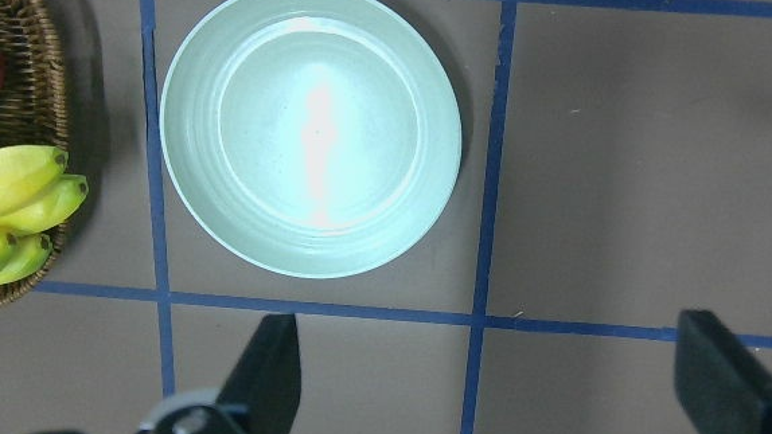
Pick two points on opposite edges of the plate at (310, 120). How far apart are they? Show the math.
Real size ≈ 19.4 cm
Edges: (160, 129), (460, 129)
Size in pixels = 460 − 160 = 300 px
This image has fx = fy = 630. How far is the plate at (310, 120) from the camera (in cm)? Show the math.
Distance from the camera = focal length × real size ÷ size in pixels = 630 × 19.4 ÷ 300 = 40.7 cm
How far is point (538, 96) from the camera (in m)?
0.418
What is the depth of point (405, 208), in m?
0.429
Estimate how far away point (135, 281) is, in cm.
46.6
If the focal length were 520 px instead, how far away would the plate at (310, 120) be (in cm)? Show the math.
Distance from the camera = focal length × real size ÷ size in pixels = 520 × 19.4 ÷ 300 = 33.6 cm
